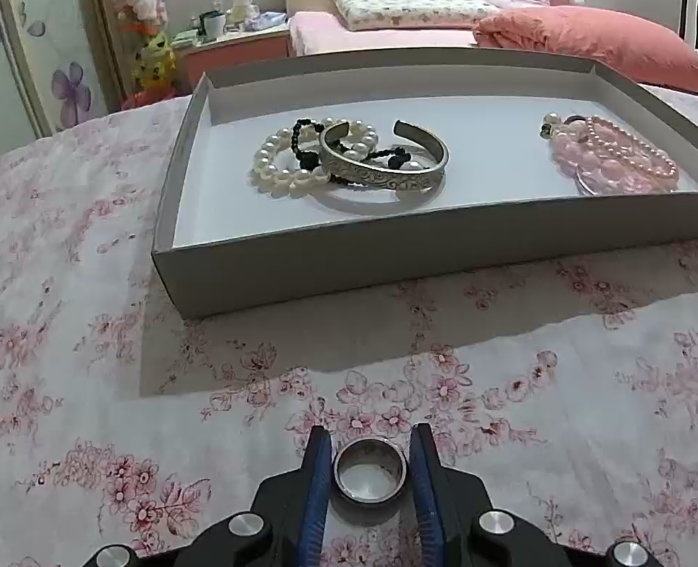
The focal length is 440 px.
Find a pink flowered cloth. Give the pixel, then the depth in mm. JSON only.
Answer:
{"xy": [13, 401], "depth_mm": 140}

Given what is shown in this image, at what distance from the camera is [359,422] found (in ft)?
0.43

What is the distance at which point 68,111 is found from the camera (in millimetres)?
1368

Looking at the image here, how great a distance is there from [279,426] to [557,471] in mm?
88

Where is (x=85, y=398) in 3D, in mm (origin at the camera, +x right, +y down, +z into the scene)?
(-99, 40, 141)

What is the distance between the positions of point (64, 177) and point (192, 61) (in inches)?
67.22

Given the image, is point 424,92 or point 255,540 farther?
point 424,92

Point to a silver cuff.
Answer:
(387,164)

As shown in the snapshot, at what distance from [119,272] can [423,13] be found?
1780 millimetres

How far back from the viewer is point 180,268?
0.477ft

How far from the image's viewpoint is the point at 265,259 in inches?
5.90

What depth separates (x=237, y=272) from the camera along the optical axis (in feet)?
0.50

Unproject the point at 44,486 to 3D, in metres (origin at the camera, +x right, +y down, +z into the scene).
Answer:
(-0.108, 0.067, 0.116)

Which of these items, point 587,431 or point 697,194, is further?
point 697,194

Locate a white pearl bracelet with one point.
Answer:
[275, 164]

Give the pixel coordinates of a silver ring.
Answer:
[370,471]

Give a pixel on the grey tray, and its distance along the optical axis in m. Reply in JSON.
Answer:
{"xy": [445, 243], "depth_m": 0.160}

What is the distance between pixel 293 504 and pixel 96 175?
0.27 m

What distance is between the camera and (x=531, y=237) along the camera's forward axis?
0.544 feet

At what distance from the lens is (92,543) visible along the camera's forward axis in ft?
0.34

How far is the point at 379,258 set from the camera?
15.9 centimetres
